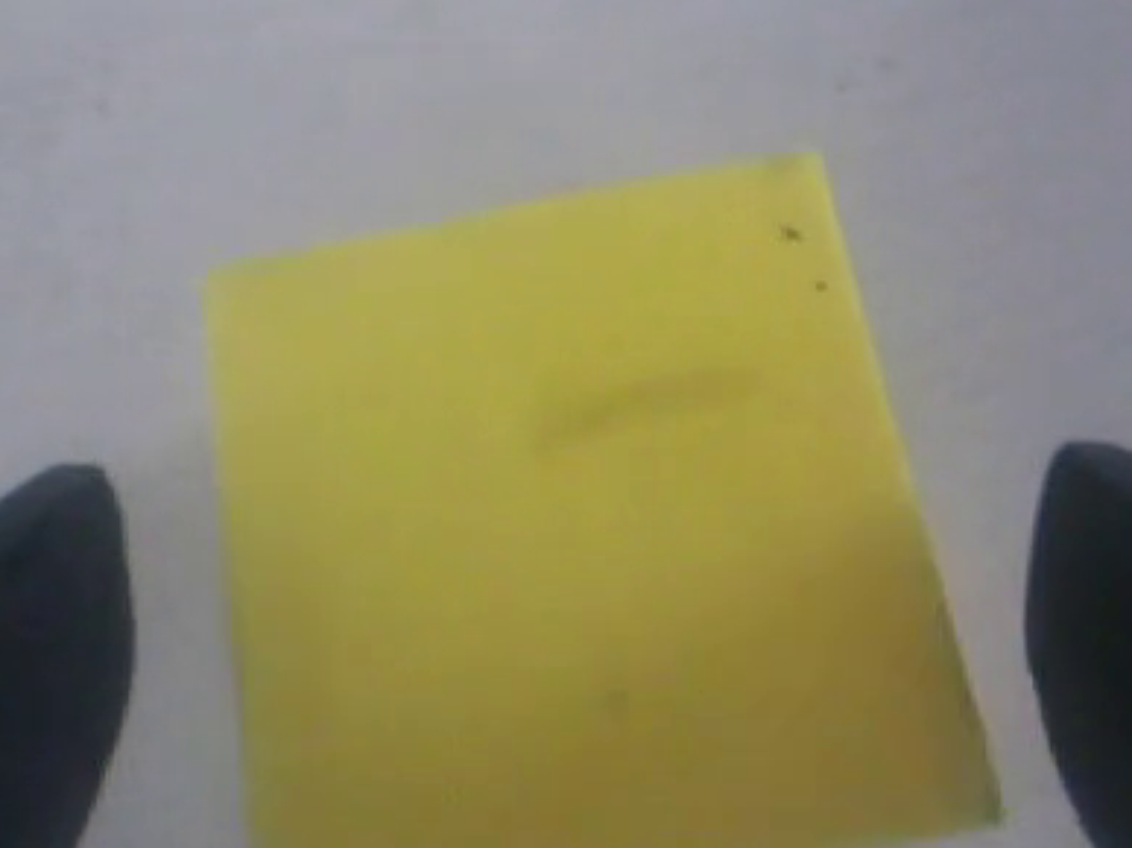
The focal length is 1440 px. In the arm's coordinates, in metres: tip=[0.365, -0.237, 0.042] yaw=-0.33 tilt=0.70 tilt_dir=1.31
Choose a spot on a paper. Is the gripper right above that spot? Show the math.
Paper: pixel (592, 609)
Spot straight below the gripper: (597, 636)
Offset right in the image ~ -0.001 m
Offset up in the image ~ 0.003 m
Image right, in the arm's axes = (cos(yaw), sin(yaw)) = (cos(-0.33), sin(-0.33)) = (0.946, -0.324)
Image up, in the arm's axes = (-sin(yaw), cos(yaw)) = (0.324, 0.946)
Move = offset right * image right + offset up * image up = -0.001 * (0.946, -0.324) + 0.003 * (0.324, 0.946) = (0.000, 0.003) m
Target = tip + move = (0.365, -0.237) + (0.000, 0.003) = (0.365, -0.234) m
Distance to move = sqrt(0.000**2 + 0.003**2) = 0.003 m
Lined up (within 0.02 m)? 0.003 < 0.02, so yes
